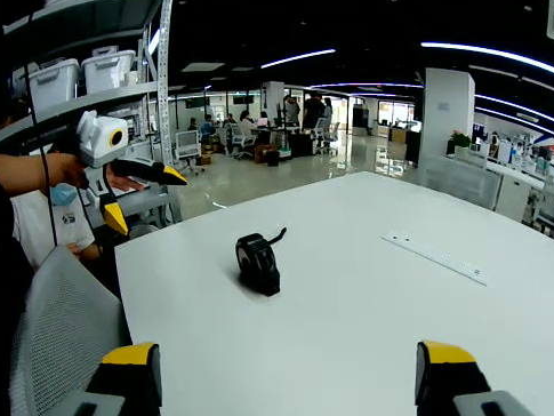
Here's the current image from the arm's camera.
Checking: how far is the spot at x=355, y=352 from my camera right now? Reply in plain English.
The camera is 27.1 centimeters from the spot at x=355, y=352.

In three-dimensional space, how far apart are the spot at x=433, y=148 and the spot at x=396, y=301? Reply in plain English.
About 521.6 centimeters apart.

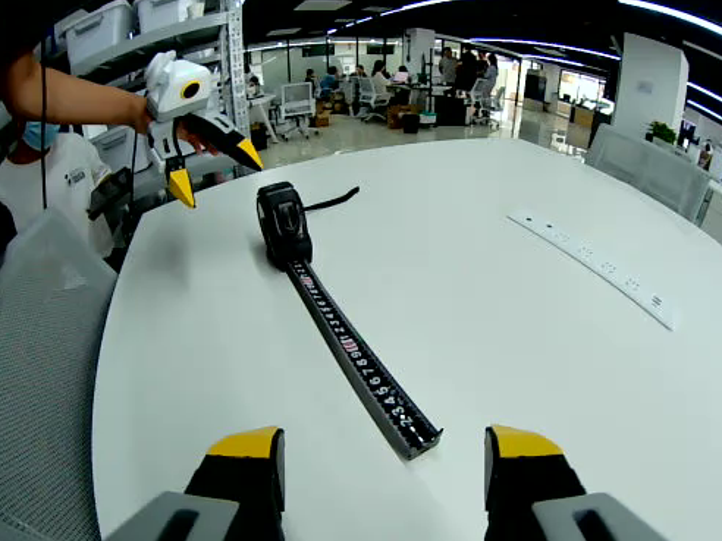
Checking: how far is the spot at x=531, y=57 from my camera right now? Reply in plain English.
The camera is 466.9 centimeters from the spot at x=531, y=57.

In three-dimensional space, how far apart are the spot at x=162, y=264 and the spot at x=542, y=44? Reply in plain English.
About 713.2 centimeters apart.

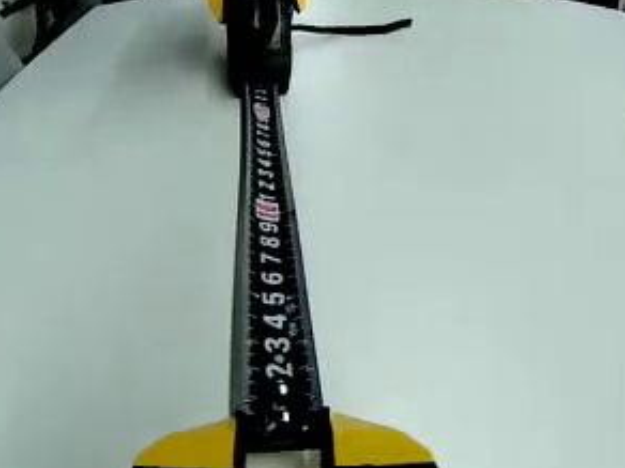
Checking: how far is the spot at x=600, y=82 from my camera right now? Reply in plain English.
The camera is 35.5 centimeters from the spot at x=600, y=82.

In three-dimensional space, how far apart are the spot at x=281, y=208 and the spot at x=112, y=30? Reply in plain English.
About 40.5 centimeters apart.

